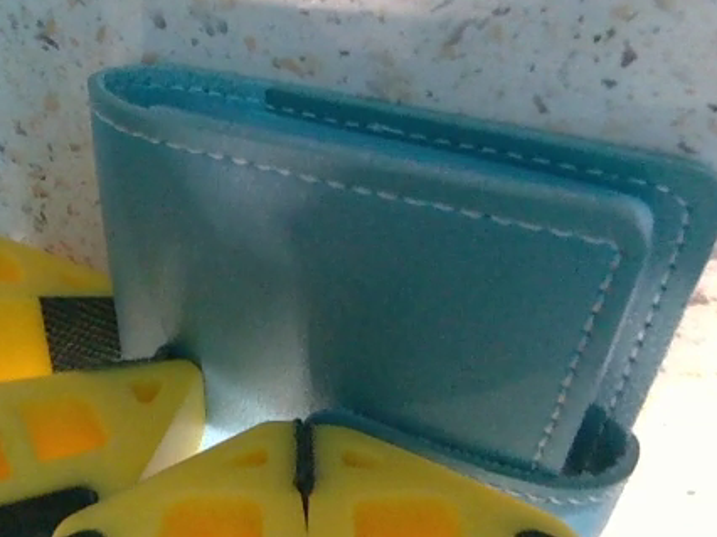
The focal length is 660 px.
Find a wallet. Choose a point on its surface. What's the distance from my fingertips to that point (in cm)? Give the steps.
Where the fingertips would meet: at (308, 458), depth: about 9.3 cm
Wallet: at (462, 290), depth: about 7.7 cm
Ahead = object depth - fingertip depth = 7.7 - 9.3 = -1.6 cm
Right of the fingertips: about 1.8 cm
Down from the fingertips: about -2.6 cm
Distance = sqrt(ahead^2 + right^2 + down^2) = sqrt((-1.6)^2 + 1.8^2 + (-2.6)^2) = 3.5 cm
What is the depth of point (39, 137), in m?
0.113
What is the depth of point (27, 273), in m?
0.112
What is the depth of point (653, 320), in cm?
8.3
